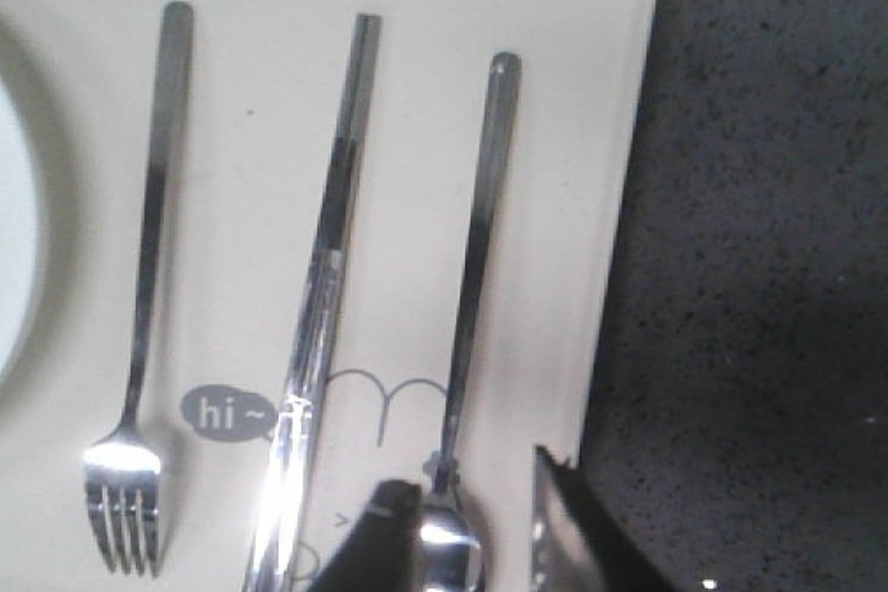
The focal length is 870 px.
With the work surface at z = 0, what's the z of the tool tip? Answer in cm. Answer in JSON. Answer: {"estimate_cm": 15.9}
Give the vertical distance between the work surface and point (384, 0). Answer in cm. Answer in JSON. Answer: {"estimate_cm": 0.0}
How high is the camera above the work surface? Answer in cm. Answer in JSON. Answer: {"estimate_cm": 27.6}
